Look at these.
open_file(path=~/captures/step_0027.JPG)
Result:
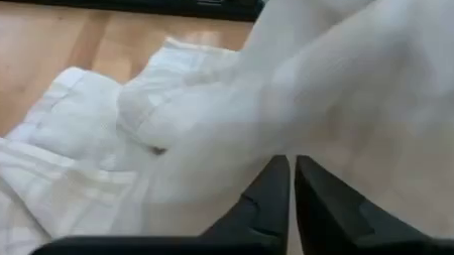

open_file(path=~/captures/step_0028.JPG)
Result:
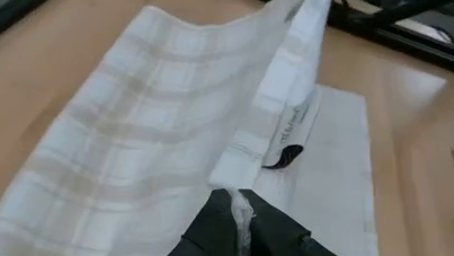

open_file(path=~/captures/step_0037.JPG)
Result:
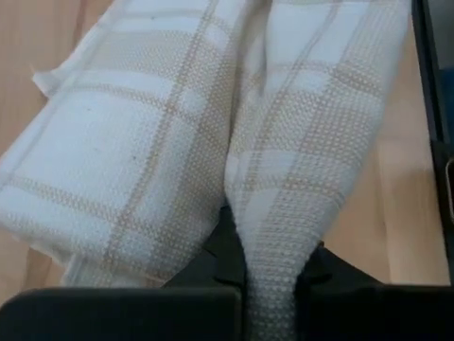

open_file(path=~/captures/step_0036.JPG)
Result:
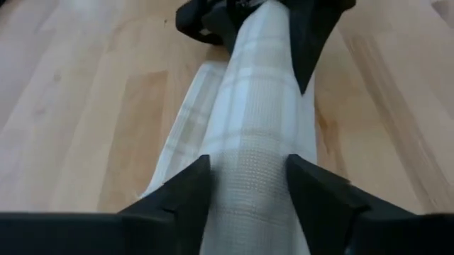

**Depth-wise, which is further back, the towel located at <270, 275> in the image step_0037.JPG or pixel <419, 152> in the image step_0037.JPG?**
Pixel <419, 152> in the image step_0037.JPG

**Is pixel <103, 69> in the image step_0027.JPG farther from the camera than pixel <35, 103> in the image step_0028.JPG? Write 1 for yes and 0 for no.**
0

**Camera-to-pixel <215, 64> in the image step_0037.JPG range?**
120 millimeters

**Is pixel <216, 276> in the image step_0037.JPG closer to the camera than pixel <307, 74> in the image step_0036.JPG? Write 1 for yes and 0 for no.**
1

